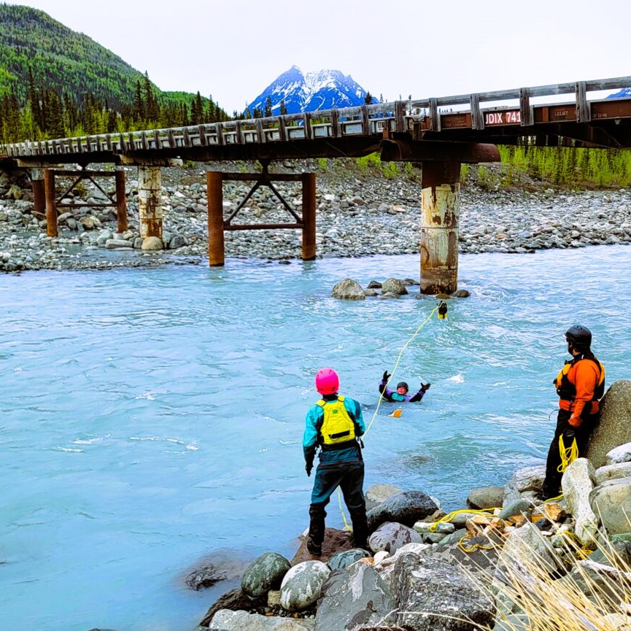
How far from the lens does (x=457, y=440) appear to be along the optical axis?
32.8ft

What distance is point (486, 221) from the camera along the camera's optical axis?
156 ft

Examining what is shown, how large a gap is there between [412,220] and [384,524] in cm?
4378

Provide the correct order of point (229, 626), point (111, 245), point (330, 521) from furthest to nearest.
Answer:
point (111, 245) > point (330, 521) > point (229, 626)

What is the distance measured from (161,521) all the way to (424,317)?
12302 millimetres

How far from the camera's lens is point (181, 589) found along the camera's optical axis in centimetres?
639

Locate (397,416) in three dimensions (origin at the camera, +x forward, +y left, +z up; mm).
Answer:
(11142, -1266, -1547)

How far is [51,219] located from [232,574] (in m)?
35.7

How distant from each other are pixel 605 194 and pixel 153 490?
2734 inches

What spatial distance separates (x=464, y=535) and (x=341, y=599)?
144cm

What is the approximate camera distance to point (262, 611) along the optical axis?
225 inches

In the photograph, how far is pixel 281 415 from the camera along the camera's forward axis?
37.5 feet

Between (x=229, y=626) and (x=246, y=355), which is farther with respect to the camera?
(x=246, y=355)

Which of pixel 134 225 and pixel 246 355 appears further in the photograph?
pixel 134 225

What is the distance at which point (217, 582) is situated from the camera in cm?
645

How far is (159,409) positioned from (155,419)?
520 mm

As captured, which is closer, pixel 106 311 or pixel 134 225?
pixel 106 311

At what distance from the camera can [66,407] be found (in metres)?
11.6

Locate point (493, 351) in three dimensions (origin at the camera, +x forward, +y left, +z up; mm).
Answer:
(15397, -3757, -757)

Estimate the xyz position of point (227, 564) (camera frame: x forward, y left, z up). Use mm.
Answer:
(6800, 836, -2364)

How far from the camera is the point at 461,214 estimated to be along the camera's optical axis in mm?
53209

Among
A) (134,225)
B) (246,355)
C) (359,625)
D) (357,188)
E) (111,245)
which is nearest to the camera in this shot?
(359,625)

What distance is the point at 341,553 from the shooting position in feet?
20.3
